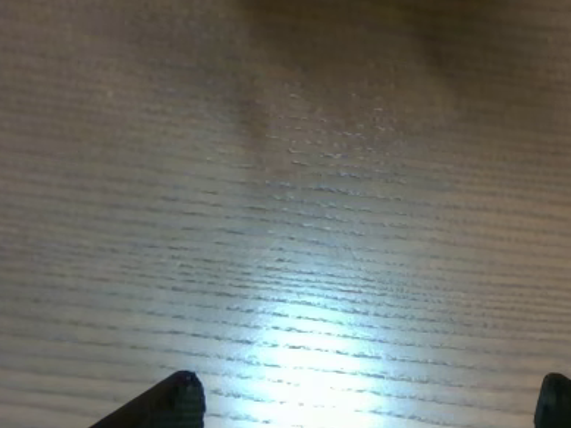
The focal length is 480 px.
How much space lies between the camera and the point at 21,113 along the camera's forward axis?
166mm

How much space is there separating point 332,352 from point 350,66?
4.08 inches

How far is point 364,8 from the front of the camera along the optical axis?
0.494 ft

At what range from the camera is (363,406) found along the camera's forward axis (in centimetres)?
18.4

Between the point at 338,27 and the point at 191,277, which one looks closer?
the point at 338,27

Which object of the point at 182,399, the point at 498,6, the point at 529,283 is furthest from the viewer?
the point at 529,283

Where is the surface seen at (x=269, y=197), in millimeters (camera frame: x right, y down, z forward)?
(-5, -6, 167)

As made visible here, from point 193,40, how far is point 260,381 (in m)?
0.123

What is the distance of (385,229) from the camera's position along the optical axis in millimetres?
167

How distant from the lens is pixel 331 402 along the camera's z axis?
185 mm

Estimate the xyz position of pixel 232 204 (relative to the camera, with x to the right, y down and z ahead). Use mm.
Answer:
(-17, -3, 168)

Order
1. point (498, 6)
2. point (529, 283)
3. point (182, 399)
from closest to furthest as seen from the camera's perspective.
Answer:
point (182, 399), point (498, 6), point (529, 283)

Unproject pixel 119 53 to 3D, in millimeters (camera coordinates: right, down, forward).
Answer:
(-50, -50, 159)

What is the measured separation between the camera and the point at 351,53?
0.154m

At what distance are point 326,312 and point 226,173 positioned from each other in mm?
62

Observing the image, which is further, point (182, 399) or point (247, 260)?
point (247, 260)

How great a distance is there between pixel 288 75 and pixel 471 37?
0.061m

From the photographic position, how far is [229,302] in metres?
0.177

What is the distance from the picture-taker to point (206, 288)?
176 mm

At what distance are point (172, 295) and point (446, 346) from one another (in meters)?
0.104

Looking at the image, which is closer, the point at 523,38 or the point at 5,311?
the point at 523,38

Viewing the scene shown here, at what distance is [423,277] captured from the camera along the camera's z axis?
0.560ft

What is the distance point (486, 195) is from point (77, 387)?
0.166 metres
